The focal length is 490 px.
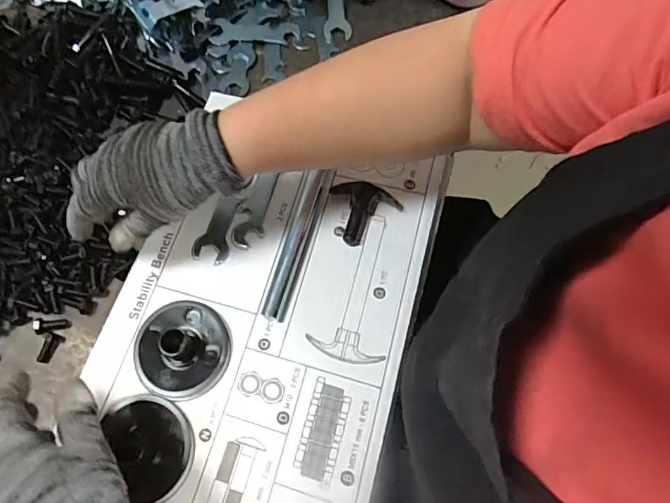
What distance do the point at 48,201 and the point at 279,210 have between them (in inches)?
8.03

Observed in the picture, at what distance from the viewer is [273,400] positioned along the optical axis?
14.24 inches

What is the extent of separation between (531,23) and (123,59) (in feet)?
1.311

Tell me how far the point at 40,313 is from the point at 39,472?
20.7cm

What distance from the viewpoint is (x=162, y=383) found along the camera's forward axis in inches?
14.17

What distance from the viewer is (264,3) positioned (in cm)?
54.1

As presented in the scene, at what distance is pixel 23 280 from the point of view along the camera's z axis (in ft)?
1.312

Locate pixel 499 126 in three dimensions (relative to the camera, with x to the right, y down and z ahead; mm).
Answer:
(100, -78, 317)

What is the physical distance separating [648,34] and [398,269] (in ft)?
0.731

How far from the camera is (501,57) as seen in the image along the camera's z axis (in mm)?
290

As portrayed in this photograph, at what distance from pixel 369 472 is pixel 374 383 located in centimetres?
5.9

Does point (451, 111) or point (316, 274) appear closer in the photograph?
point (451, 111)

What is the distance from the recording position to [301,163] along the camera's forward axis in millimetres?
333

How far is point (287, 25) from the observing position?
20.65 inches

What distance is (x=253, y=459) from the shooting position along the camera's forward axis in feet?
1.134

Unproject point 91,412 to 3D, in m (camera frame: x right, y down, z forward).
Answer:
(-0.144, 0.095, 0.283)

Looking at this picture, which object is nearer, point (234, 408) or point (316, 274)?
point (234, 408)

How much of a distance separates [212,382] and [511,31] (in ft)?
0.995

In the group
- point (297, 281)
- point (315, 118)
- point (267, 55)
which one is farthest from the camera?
point (267, 55)

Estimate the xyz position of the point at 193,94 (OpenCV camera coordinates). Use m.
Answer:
(-0.147, -0.161, 0.491)

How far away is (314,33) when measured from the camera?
0.529 metres

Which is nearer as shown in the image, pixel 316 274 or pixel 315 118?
pixel 315 118

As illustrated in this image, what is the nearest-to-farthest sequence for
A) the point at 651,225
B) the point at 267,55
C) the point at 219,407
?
the point at 651,225 → the point at 219,407 → the point at 267,55
